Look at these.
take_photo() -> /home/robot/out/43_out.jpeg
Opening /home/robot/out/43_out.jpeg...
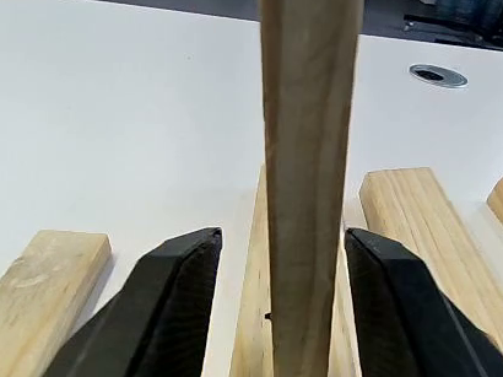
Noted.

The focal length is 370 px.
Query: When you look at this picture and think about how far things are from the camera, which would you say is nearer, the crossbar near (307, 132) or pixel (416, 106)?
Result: The crossbar near (307, 132).
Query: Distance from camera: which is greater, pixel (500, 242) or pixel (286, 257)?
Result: Pixel (500, 242).
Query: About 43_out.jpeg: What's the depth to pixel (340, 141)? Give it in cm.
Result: 6.4 centimeters.
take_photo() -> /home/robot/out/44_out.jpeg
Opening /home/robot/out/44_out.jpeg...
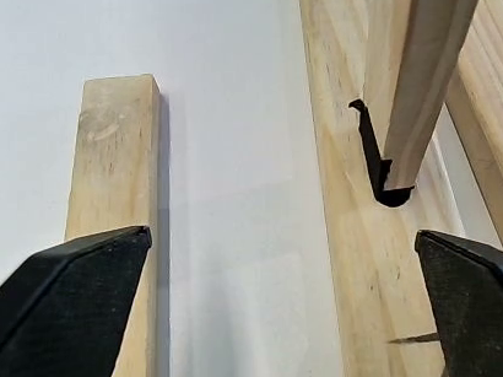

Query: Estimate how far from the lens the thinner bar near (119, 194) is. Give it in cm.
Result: 14.0 centimeters.
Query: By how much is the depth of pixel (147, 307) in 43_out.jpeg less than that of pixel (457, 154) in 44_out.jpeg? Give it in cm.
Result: 8.3 centimeters.
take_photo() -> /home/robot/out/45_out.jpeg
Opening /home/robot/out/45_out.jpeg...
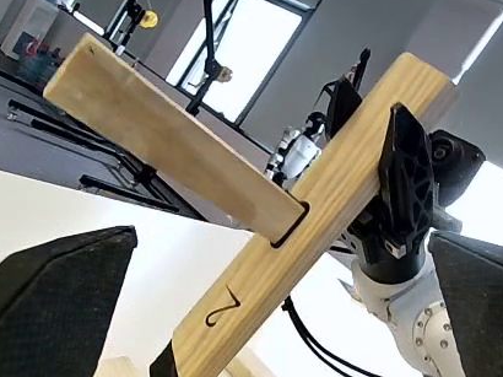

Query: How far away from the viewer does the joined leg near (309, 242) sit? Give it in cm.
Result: 18.4 centimeters.
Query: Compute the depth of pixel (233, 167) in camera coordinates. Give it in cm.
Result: 15.7 centimeters.
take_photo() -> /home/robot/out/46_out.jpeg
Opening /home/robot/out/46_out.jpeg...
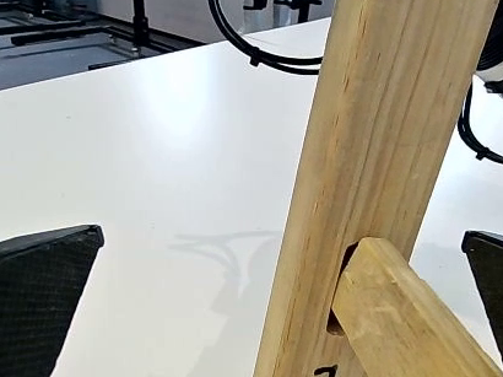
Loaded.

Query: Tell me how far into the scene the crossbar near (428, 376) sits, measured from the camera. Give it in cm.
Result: 7.9 centimeters.
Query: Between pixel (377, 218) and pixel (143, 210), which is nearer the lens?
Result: Pixel (377, 218).
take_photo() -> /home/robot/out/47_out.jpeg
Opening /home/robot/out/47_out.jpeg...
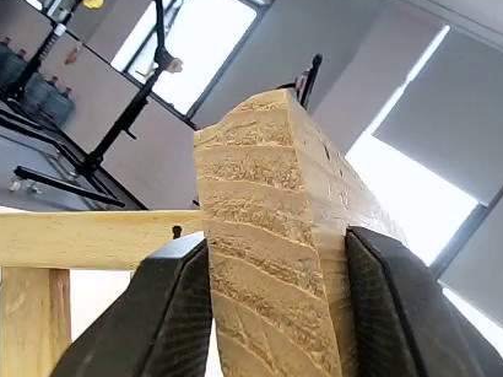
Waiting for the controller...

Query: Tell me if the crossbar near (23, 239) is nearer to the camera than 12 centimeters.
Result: No.
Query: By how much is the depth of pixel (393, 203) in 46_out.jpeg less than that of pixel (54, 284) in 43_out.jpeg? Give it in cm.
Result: 3.9 centimeters.
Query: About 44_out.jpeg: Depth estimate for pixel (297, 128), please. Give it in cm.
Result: 16.2 centimeters.
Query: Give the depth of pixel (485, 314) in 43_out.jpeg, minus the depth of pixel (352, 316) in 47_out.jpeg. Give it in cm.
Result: 5.7 centimeters.
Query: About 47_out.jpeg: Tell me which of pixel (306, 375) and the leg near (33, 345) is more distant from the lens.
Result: The leg near (33, 345).
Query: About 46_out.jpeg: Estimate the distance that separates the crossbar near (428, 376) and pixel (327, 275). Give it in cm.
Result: 3.7 centimeters.
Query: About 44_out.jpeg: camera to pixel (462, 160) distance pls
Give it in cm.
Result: 14.7 centimeters.
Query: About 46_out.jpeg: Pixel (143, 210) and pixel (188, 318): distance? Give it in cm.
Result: 12.6 centimeters.
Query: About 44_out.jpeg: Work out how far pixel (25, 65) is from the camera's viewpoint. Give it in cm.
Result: 18.7 centimeters.
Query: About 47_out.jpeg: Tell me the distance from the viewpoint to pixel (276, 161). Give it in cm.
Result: 9.0 centimeters.
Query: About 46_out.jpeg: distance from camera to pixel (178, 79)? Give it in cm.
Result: 64.0 centimeters.
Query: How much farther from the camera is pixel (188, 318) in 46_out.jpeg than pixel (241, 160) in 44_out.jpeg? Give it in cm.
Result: 10.8 centimeters.
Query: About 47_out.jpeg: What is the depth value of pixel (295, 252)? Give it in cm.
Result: 8.0 centimeters.
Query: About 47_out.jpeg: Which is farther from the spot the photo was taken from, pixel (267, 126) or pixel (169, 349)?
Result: Pixel (267, 126).
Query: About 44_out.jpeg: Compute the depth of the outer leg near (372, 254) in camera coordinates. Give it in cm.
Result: 11.3 centimeters.
